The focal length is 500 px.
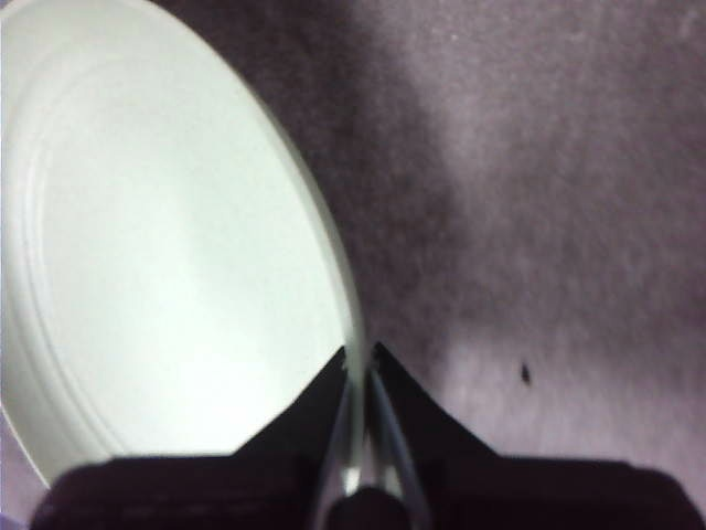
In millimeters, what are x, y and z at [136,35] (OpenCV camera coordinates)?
(-67, -68, 149)

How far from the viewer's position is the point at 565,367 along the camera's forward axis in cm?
13.2

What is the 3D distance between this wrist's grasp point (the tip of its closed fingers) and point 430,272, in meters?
0.033

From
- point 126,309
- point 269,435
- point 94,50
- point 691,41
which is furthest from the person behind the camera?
point 126,309

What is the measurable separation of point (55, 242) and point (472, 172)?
0.545 ft

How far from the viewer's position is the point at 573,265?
0.127 meters

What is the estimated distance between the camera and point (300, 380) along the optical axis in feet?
0.510

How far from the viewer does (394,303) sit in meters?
0.153

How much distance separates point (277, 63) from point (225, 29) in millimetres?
24

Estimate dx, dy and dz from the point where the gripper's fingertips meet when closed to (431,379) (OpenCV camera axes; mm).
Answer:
(21, 9, 18)

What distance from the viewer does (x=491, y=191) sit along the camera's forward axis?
0.439 ft

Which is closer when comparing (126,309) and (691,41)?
(691,41)

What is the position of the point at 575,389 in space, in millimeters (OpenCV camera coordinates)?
(56, 33, 132)

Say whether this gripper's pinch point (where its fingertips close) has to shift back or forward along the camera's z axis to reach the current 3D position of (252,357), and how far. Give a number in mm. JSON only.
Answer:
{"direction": "forward", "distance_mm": 31}

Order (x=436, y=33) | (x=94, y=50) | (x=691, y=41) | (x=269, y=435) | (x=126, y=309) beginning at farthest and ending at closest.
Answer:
(x=126, y=309), (x=94, y=50), (x=436, y=33), (x=691, y=41), (x=269, y=435)

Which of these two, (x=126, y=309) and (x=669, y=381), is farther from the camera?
(x=126, y=309)

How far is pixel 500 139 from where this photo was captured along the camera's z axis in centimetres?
13.1

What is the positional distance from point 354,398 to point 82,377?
0.497ft

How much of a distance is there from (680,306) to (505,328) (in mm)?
41

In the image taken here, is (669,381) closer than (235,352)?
Yes

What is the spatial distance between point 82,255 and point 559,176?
174mm

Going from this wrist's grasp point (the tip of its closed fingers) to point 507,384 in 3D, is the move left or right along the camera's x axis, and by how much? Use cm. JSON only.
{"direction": "right", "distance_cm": 4.1}

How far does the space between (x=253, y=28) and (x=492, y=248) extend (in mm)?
104

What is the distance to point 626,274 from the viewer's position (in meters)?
0.122

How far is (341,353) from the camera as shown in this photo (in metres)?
0.124

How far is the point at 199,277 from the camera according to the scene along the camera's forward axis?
0.170 metres

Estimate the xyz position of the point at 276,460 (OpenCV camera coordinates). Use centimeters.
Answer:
(-1.0, 2.3, 5.8)
